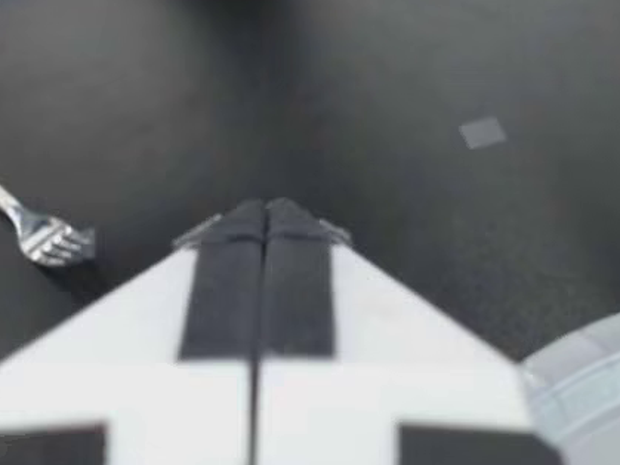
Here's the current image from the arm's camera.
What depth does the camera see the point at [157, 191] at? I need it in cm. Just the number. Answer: 50.0
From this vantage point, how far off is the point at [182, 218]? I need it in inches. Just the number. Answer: 18.9
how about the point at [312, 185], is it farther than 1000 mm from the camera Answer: No.
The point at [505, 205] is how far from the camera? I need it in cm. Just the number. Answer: 44.0
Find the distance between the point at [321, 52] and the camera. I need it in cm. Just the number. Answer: 55.1
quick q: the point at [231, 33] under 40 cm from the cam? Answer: No.
